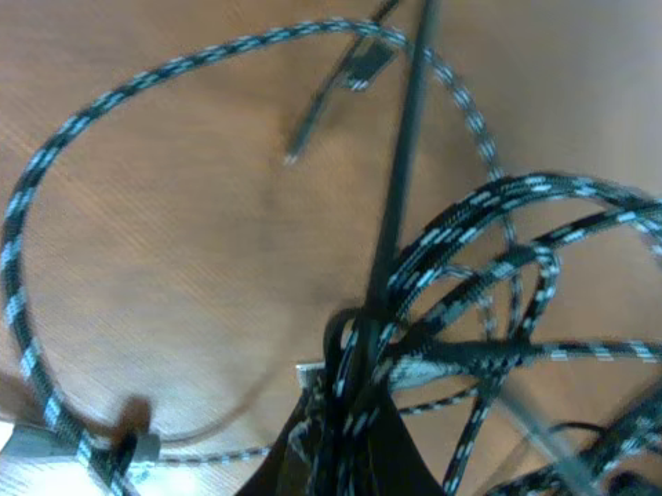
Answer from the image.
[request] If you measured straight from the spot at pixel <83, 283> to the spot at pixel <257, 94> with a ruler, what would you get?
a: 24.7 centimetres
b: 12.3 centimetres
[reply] b
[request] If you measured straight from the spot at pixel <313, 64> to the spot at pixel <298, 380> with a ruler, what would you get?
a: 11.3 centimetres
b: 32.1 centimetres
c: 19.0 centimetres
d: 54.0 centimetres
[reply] c
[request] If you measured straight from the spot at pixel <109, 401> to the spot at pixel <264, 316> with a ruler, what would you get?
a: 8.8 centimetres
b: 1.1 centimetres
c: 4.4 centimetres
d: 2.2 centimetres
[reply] a
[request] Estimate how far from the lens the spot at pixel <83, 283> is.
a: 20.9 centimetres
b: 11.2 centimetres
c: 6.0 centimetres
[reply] a
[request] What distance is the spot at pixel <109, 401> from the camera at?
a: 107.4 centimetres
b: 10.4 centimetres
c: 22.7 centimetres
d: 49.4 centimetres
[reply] c
